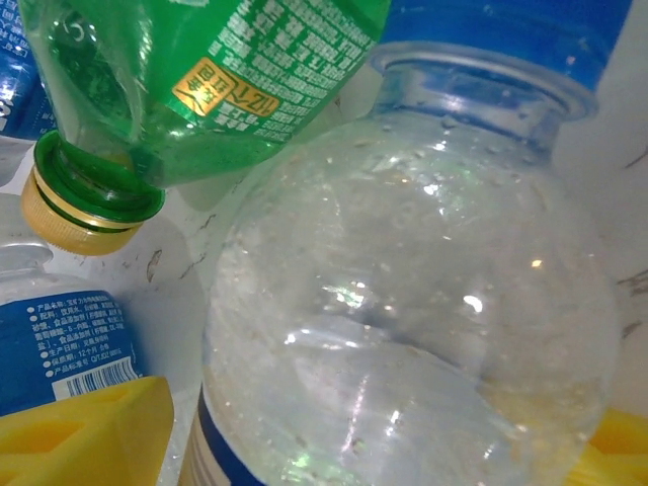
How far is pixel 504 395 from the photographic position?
0.068 m

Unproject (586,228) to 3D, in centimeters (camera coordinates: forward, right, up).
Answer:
(7.8, 5.2, 0.4)

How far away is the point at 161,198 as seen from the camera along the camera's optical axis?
109 millimetres

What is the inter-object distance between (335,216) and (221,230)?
0.208 ft

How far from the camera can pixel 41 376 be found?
0.112 m

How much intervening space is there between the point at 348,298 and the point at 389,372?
0.014 m

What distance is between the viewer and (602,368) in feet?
0.255

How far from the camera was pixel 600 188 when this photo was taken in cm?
7.6

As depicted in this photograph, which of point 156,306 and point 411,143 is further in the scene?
point 156,306

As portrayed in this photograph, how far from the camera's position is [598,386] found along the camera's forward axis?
0.078m

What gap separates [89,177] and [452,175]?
8.2 centimetres

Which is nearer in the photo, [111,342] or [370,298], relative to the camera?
[370,298]

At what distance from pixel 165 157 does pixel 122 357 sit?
87 mm

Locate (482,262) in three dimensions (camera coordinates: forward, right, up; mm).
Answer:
(72, 29, -3)

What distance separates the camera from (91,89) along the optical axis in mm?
70

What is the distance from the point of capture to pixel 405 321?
69 millimetres

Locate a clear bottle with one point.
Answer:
(406, 304)
